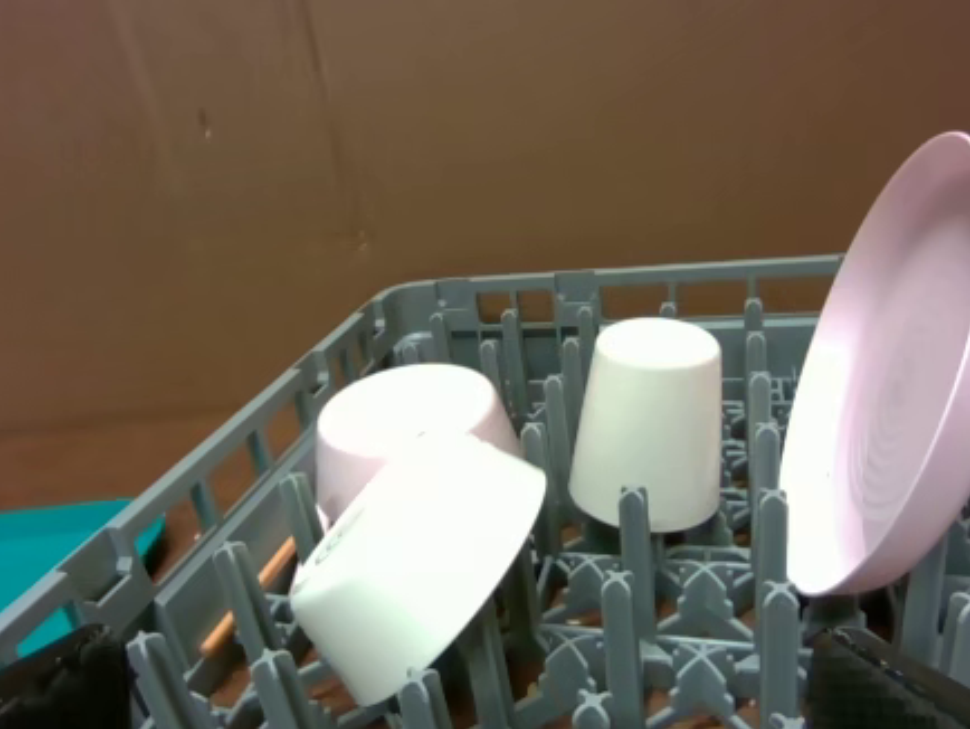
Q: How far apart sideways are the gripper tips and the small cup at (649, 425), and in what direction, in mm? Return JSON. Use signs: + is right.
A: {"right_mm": 79}
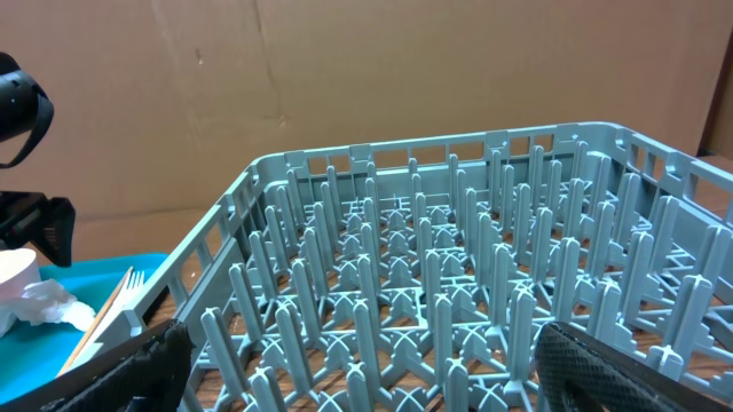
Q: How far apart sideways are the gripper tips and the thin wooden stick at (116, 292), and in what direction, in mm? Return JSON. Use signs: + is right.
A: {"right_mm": -291}
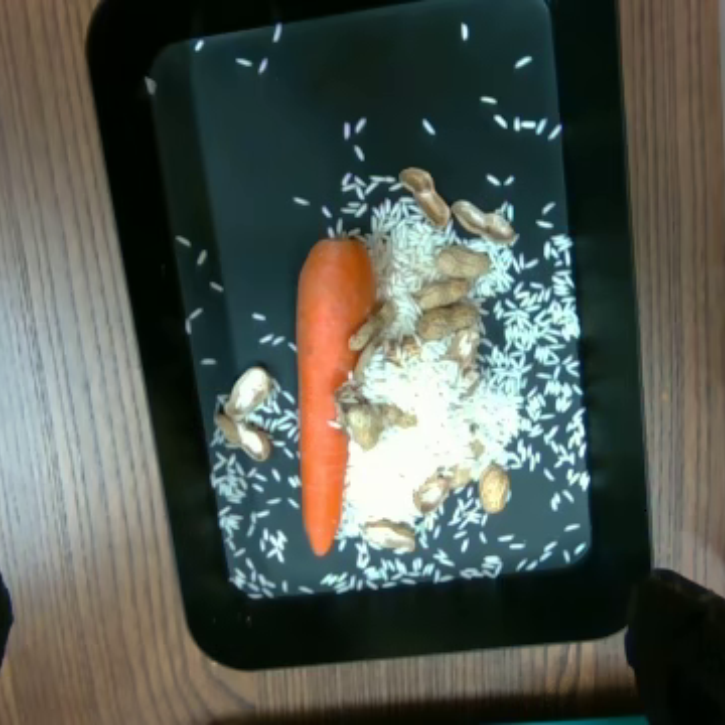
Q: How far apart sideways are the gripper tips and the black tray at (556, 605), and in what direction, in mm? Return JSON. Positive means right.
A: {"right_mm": 105}
